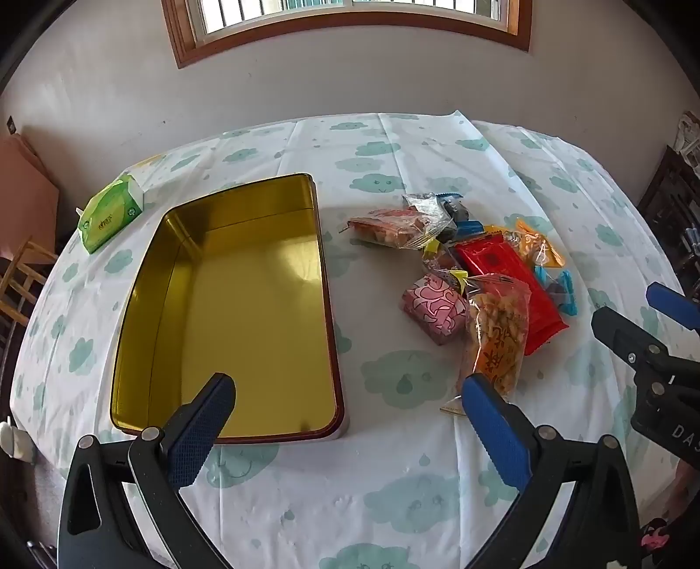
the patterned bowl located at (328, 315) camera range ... Patterned bowl not found
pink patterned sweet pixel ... (435, 308)
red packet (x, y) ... (541, 314)
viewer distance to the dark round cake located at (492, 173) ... Not in frame
